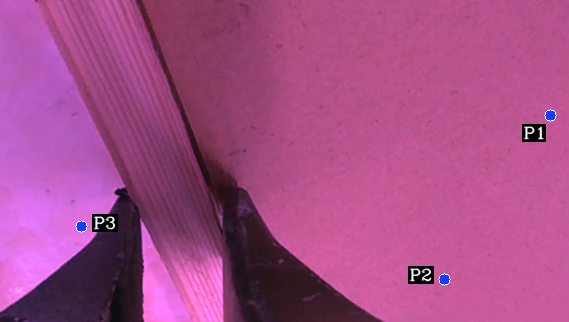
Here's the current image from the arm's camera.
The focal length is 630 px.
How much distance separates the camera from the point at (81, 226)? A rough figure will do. Roughly 16 cm from the viewpoint.
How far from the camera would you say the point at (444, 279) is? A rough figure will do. The depth is 20 cm.
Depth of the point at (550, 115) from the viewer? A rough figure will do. Roughly 18 cm.
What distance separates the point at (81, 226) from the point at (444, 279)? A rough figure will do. 11 cm or so.
